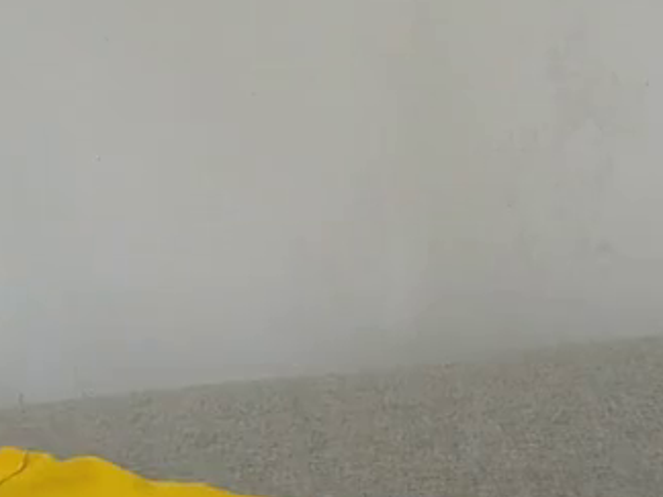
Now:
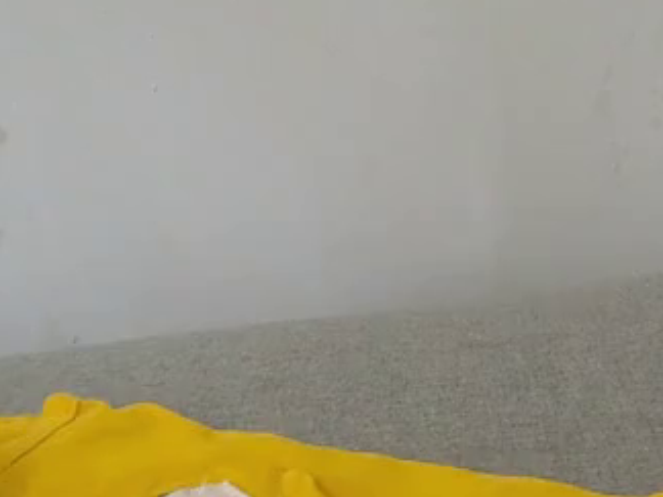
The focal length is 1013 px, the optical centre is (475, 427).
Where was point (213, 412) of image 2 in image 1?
[149, 465]
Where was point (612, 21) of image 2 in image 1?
[518, 121]
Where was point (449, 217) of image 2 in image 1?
[372, 290]
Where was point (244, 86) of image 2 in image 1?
[185, 171]
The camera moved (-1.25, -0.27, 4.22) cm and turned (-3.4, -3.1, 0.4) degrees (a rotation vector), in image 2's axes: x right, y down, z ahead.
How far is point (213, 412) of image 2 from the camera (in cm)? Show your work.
Same point in image 1: (149, 465)
Lens distortion: small
Without the rotation = (149, 465) rotated by (3.4, 3.1, -0.4) degrees = (209, 407)
Disparity in y = 407 − 412 = -5 px, too small to triangulate
Estimated depth ≈ 33.1 cm
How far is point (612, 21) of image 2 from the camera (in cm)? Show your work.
Same point in image 1: (518, 121)
Lens distortion: small
Without the rotation = (518, 121) rotated by (3.4, 3.1, -0.4) degrees = (572, 52)
Disparity in x = 572 − 612 = -40 px
Pixels from centre = 572 − 475 = 97 px
Depth = (focal length × move right − pixels from centre × move ahead) ÷ disparity = (1013 × (-1.25) − 97 × 4.22) ÷ (-40) = (-1266.25 − 409.34) ÷ (-40) = -1675.59 ÷ (-40) = 41.9 cm
